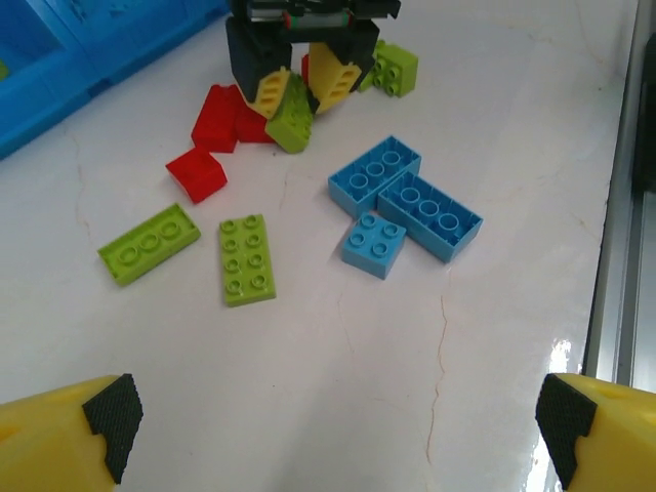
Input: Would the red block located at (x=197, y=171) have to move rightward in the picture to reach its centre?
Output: Yes.
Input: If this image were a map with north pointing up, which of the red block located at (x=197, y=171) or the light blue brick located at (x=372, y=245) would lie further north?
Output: The red block.
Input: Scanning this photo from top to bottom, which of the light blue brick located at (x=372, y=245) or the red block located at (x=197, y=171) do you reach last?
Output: The light blue brick.
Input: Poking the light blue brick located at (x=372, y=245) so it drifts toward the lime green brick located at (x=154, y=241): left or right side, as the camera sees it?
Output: Right.
